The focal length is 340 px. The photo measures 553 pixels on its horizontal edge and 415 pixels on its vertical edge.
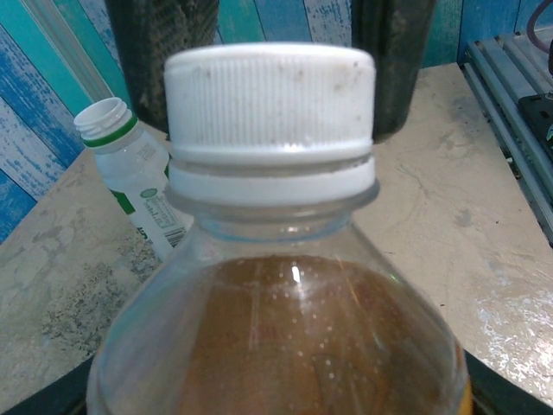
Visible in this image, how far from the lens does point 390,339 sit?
0.060 m

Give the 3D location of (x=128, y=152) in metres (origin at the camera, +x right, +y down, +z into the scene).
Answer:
(-0.104, -0.038, 0.234)

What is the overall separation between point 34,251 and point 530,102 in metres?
0.689

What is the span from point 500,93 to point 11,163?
76.3cm

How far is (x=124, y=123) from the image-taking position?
8.97 inches

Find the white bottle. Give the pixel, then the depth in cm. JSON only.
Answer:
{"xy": [138, 168], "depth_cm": 24.0}

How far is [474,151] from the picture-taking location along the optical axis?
38.5 cm

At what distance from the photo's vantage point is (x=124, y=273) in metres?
0.400

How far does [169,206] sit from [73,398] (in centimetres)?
21.5

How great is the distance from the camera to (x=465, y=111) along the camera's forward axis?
1.444 feet

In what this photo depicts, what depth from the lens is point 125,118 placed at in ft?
0.752

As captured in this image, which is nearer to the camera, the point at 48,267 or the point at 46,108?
the point at 48,267

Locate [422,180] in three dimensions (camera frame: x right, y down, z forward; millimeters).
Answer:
(161, -31, 376)

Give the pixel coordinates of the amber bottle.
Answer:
(276,346)

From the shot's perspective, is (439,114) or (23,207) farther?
(23,207)

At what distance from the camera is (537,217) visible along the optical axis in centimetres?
31.0

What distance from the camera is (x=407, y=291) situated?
0.070 metres

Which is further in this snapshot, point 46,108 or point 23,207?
point 46,108

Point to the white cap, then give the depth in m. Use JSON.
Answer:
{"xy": [270, 95], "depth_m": 0.051}

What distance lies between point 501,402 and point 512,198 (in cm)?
33.7
